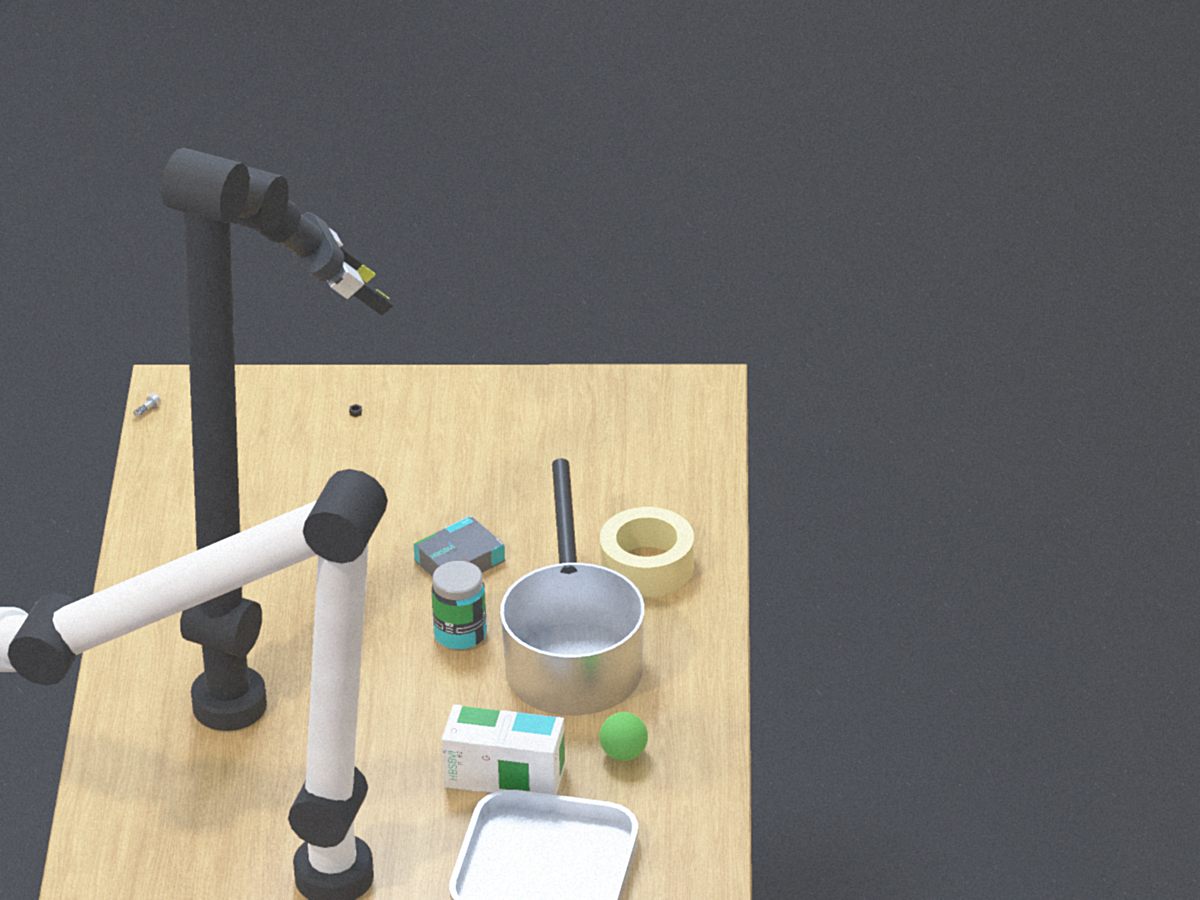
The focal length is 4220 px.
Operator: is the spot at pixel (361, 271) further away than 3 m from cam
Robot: yes
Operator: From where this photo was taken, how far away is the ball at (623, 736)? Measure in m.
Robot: 4.88 m
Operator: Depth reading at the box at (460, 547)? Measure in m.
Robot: 5.18 m
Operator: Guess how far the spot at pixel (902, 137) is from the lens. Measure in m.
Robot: 7.22 m
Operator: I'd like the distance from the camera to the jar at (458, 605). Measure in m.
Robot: 5.03 m
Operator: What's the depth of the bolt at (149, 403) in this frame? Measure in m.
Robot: 5.45 m
